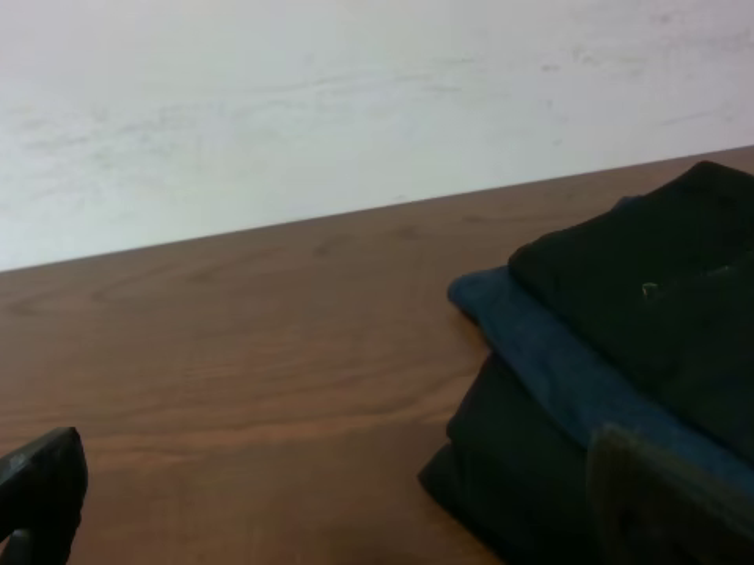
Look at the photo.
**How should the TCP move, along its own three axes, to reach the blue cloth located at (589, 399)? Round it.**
5in to the right, 4in down, 6in forward

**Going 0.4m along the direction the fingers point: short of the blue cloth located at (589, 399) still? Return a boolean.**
false

